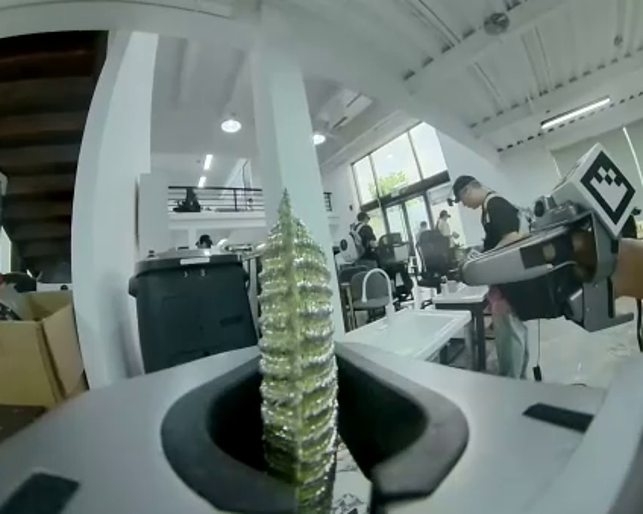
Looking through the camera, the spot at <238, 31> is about 39.4 in away.
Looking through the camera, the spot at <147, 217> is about 68.4 in away.
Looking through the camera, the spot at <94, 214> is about 27.2 in away.
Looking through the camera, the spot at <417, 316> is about 58.2 in away.
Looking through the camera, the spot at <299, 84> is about 43.3 in away.
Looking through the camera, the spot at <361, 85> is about 68.3 in away.
